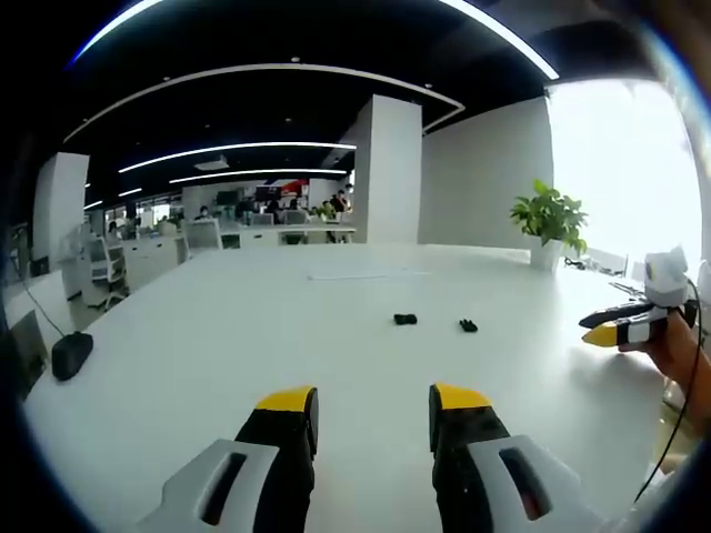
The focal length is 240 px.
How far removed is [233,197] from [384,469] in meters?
5.862

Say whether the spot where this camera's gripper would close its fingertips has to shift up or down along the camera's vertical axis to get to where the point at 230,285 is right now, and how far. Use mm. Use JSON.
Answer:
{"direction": "up", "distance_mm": 39}

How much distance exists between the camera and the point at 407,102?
234.2 cm

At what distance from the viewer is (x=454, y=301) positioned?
0.399 meters

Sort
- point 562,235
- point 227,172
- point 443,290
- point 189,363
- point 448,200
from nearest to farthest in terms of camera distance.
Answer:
point 189,363
point 443,290
point 562,235
point 448,200
point 227,172

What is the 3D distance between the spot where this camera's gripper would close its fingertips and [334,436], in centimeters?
6.1

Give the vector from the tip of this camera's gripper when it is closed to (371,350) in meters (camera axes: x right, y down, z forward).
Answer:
(0.009, 0.026, 0.124)

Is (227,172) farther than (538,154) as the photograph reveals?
Yes

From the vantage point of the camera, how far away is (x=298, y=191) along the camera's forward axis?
16.152ft

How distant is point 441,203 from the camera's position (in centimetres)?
326.3

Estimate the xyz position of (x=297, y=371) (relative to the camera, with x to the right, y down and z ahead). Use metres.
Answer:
(-0.065, 0.086, 0.205)

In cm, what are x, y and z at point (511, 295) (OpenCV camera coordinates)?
(30.9, 3.3, 43.3)

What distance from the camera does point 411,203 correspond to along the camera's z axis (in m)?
2.809

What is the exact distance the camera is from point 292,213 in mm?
4150

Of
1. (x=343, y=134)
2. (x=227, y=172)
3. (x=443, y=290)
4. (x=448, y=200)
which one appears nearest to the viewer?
(x=443, y=290)

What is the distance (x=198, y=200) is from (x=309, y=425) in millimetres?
6361

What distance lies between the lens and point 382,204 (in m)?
2.723

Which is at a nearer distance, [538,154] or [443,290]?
[443,290]

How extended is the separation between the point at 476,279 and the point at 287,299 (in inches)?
17.85

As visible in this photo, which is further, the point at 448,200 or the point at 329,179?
the point at 329,179

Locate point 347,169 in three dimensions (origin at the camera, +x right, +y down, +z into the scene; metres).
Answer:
(-0.439, -2.573, 5.040)

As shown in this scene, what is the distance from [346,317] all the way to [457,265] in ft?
1.628

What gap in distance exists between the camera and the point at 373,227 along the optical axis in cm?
278.0

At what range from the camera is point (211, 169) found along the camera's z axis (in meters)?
4.266

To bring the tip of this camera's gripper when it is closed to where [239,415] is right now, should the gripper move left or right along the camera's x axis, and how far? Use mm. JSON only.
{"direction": "left", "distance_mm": 94}

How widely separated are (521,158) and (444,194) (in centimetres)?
137.8

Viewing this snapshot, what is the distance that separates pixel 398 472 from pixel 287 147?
579.7 centimetres
